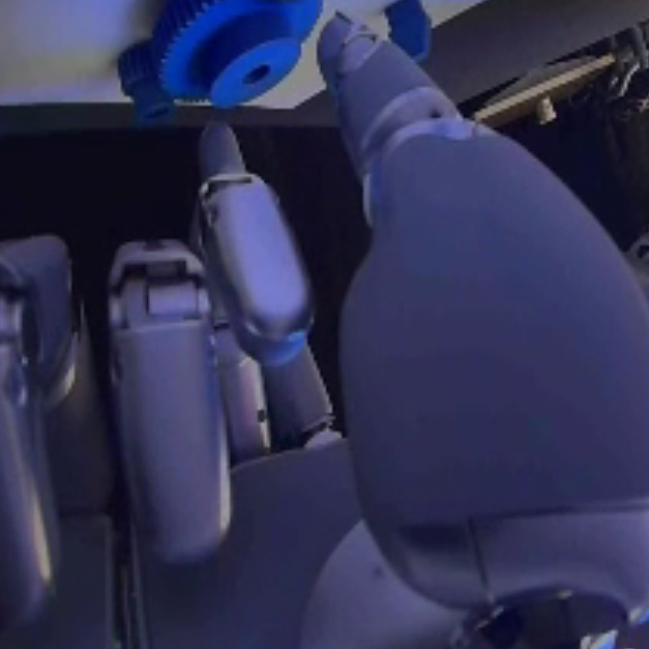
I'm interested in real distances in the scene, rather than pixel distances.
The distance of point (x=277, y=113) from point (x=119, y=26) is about 204 mm.
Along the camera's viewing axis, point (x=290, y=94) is 256 mm out.
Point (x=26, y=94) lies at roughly 122 mm from the camera.
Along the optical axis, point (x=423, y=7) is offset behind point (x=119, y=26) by 72 mm.
